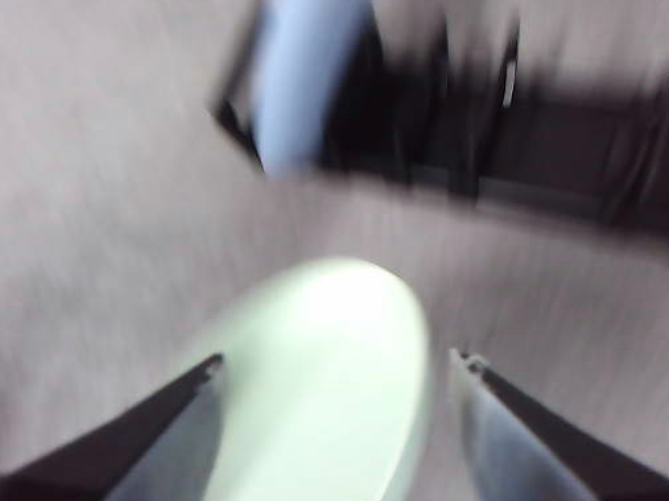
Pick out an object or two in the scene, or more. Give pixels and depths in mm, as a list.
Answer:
- black rack (511, 137): 471 mm
- racked plate (313, 53): 370 mm
- worktop (77, 202): 624 mm
- held plate (319, 401): 294 mm

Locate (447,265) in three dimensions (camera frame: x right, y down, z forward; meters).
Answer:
(0.089, 0.012, 0.463)

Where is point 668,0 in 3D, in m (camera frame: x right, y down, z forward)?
(0.267, -0.200, 0.471)

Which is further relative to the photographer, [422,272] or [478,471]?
[422,272]

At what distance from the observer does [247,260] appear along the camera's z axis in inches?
20.72

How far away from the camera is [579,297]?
419 mm

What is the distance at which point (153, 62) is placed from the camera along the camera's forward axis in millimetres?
655

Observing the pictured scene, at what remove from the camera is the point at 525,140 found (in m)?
0.47

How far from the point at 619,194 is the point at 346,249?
211 mm

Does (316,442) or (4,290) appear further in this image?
(4,290)

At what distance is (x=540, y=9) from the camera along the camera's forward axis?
510 mm

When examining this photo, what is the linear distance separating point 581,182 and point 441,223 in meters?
0.11

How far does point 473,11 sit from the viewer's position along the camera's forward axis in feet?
1.75

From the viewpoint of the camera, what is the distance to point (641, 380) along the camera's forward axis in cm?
38.8

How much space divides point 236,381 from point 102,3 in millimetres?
578

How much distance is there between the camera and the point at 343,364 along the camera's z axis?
0.969 ft

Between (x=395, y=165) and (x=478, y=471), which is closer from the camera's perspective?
(x=478, y=471)
